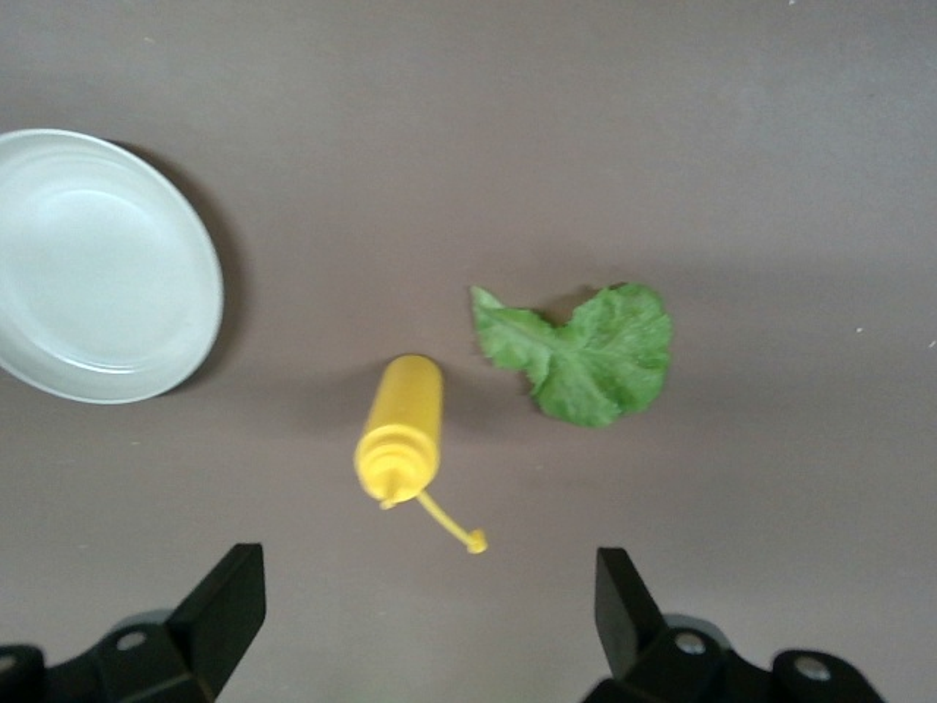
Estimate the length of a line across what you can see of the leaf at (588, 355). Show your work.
Actual size ≈ 14.2 cm
Endpoints: (489, 358), (668, 354)
Apparent size = √((668 - 489)² + (358 - 354)²) = 179 px
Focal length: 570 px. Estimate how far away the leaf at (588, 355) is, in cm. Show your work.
Depth = focal length × actual size / apparent size = 570 × 14.2 / 179 = 45.2 cm
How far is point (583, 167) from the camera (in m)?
0.407
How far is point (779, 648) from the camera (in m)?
0.560
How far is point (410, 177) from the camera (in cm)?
40.7
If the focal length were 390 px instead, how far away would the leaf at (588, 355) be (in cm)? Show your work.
Depth = focal length × actual size / apparent size = 390 × 14.2 / 179 = 30.9 cm
